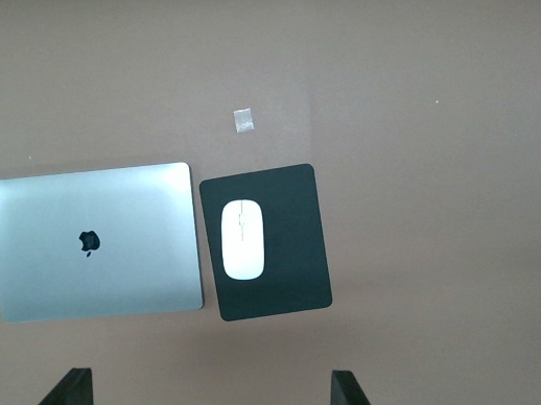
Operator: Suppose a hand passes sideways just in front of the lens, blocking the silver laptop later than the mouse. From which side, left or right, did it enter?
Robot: right
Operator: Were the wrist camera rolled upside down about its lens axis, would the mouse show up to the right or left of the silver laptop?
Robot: left
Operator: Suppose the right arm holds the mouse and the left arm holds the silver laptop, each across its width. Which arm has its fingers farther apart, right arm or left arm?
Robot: left arm
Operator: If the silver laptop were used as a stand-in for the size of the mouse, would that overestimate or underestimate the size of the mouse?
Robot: overestimate
